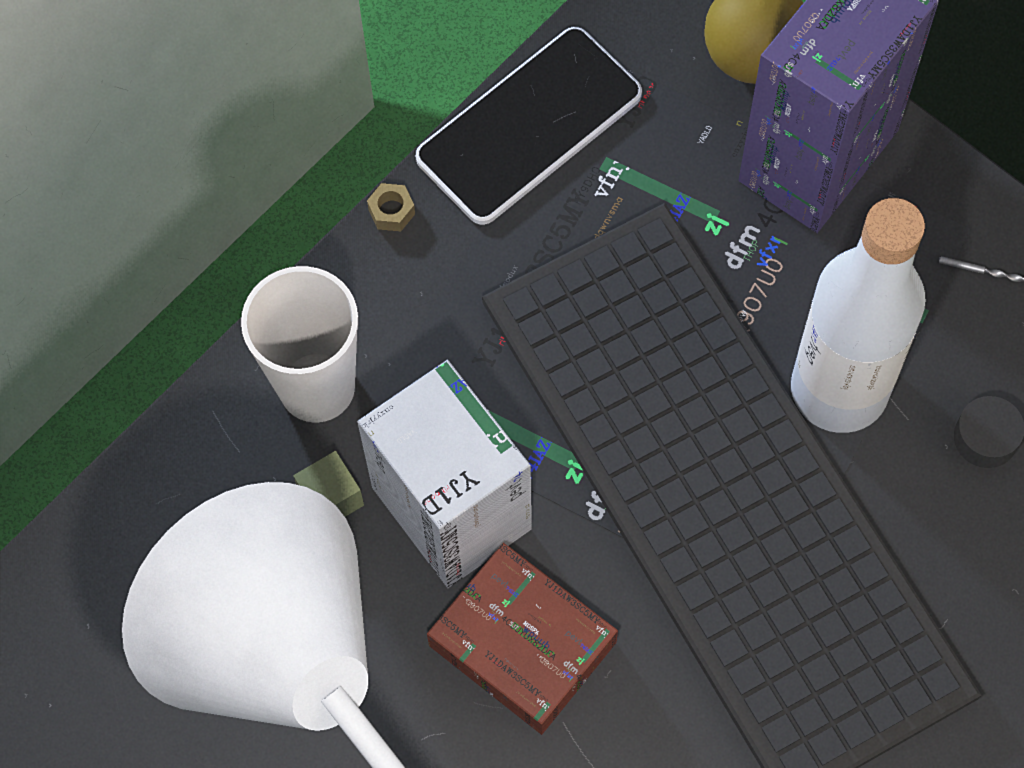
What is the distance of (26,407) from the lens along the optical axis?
82.24 inches

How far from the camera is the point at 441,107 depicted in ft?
7.414

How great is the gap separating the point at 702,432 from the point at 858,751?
0.685 ft

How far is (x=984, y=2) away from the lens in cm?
181.4

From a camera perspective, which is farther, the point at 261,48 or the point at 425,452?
the point at 261,48

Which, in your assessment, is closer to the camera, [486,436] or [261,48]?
[486,436]

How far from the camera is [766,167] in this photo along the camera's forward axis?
1.386m

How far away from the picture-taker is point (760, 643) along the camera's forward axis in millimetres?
1303

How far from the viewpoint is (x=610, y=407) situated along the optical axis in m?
1.359

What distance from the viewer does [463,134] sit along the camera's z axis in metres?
1.433

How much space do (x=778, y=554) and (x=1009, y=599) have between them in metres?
0.139

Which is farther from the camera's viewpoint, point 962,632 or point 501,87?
point 501,87

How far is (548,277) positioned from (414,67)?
0.932 metres

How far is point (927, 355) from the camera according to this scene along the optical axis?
1.384m

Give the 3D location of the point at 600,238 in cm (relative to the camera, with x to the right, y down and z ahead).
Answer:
(5.5, -9.0, 140.0)

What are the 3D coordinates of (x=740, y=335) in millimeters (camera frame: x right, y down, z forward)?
(139, -29, 1375)

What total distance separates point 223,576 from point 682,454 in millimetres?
371

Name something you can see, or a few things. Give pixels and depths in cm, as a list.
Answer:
- cube (332, 483): 132.9 cm
- nut (391, 195): 142.0 cm
